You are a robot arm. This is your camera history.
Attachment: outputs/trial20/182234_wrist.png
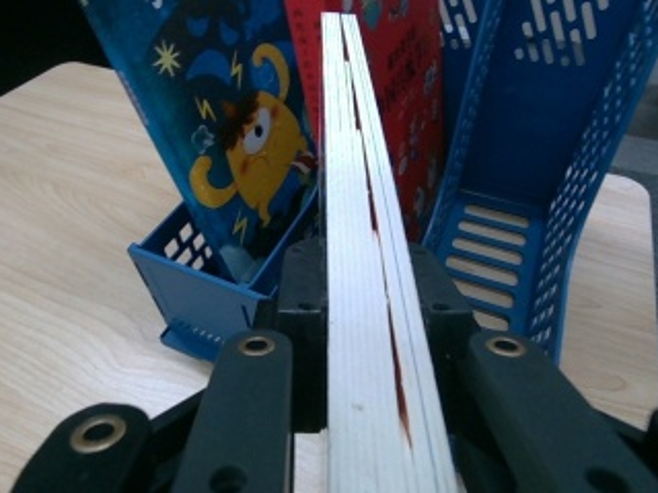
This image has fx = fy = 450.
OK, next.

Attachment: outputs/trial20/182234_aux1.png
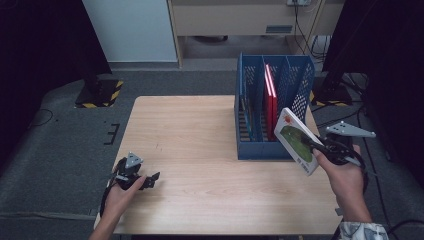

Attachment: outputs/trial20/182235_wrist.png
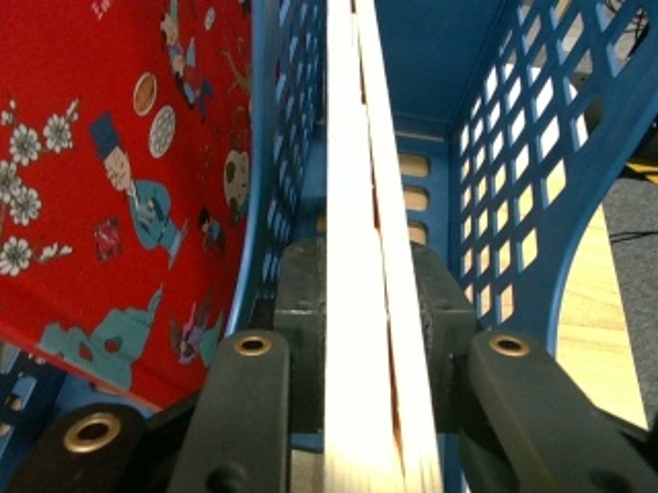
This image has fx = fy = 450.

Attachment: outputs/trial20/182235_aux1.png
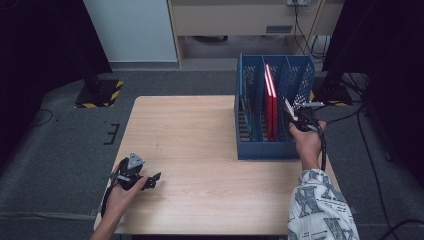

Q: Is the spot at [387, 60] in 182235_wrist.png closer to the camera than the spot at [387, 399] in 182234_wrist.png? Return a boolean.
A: False
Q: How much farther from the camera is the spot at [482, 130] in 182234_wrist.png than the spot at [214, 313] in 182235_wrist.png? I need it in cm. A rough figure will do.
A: 23 centimetres
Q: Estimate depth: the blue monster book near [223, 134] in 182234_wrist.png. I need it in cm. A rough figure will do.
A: 27 centimetres
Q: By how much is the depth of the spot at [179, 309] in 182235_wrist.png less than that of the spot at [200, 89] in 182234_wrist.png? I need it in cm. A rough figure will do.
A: 11 centimetres
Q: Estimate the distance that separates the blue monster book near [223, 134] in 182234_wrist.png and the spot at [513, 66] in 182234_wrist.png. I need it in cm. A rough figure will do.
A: 23 centimetres
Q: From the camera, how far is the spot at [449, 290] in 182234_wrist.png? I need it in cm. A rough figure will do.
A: 9 centimetres
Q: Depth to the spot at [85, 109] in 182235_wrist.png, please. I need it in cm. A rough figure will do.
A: 9 centimetres
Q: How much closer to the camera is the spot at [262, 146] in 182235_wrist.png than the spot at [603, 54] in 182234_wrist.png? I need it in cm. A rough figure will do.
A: 21 centimetres
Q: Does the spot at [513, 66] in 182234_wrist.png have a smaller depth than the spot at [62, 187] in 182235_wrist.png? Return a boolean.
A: False
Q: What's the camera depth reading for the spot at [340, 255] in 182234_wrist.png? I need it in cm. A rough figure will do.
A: 9 centimetres
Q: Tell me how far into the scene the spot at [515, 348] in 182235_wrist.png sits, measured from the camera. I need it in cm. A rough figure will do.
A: 7 centimetres
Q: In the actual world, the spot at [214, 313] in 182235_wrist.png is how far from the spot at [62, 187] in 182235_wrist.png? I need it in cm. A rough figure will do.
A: 8 centimetres
